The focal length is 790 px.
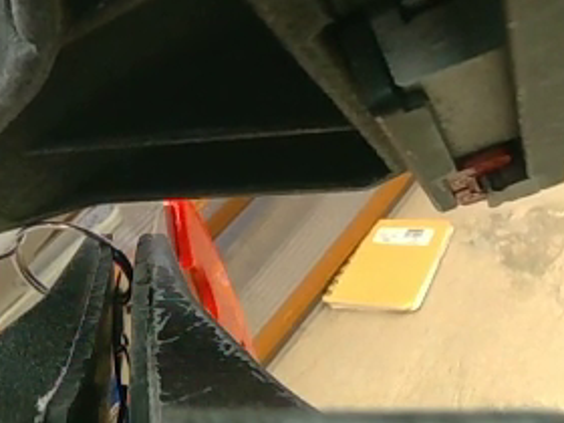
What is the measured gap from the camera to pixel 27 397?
0.250 ft

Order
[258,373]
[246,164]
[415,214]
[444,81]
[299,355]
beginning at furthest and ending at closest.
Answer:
[415,214]
[299,355]
[246,164]
[258,373]
[444,81]

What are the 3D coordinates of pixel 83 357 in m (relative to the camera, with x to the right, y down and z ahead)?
(-0.023, 0.017, 0.090)

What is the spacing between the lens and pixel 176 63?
0.098 metres

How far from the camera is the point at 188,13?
3.58 inches

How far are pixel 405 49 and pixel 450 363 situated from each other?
0.531m

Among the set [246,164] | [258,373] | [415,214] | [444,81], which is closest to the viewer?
[444,81]

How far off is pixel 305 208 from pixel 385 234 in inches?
4.52

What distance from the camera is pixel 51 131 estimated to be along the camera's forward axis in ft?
0.340

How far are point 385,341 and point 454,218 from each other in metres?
0.142

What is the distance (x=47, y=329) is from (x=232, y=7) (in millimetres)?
46

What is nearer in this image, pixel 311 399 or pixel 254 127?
pixel 254 127

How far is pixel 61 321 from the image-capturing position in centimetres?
10.1

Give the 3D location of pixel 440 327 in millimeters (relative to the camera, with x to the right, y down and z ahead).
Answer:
(113, 83, 604)

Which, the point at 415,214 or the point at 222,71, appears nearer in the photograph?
the point at 222,71

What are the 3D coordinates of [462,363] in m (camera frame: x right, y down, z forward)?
(0.121, 0.102, 0.571)

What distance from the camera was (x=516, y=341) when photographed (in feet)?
1.861

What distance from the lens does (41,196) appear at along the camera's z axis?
0.121 metres

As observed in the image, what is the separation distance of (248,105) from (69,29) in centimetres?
3.5

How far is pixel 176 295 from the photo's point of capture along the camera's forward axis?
4.53 inches

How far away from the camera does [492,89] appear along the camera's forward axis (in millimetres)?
73

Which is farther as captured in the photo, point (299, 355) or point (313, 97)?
point (299, 355)

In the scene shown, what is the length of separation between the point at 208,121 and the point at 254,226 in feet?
2.318
